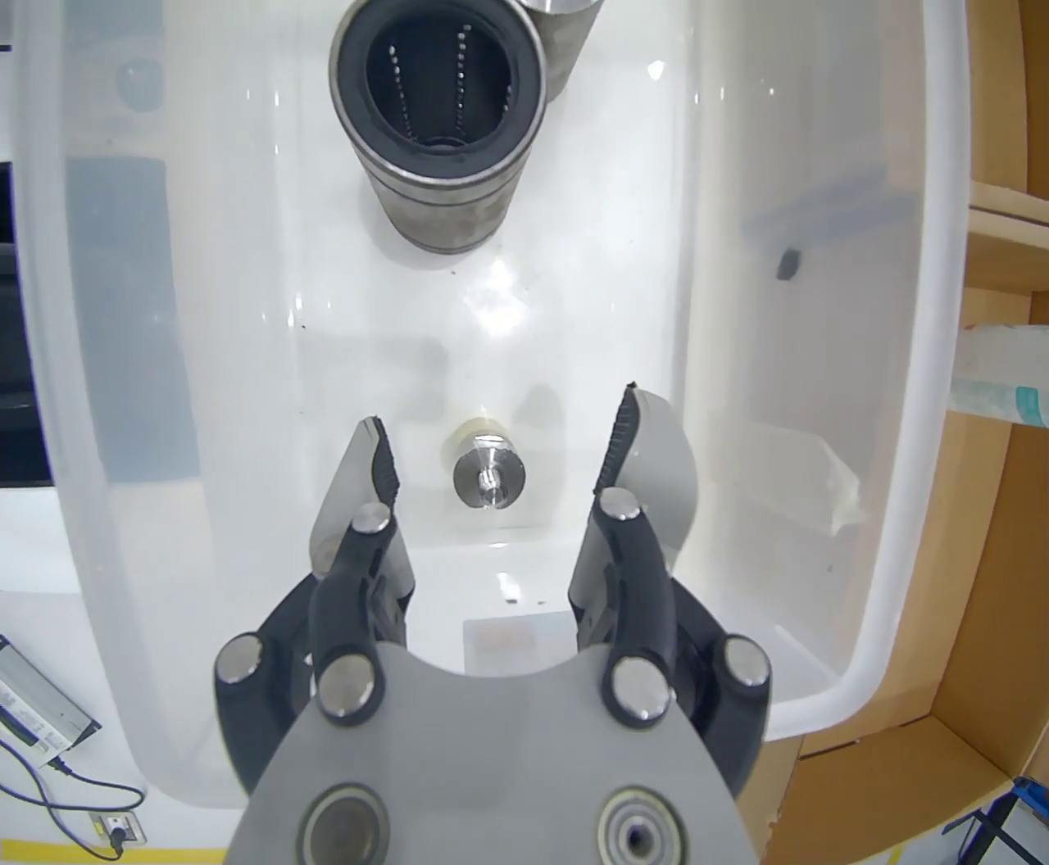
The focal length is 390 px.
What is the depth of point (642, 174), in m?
0.164
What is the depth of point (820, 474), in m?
0.115
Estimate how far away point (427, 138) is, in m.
0.141
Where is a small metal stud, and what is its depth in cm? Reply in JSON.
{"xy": [488, 477], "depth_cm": 13.1}
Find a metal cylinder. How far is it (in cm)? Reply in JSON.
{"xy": [567, 31], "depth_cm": 11.4}
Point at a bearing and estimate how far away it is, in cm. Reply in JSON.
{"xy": [437, 124], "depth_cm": 13.3}
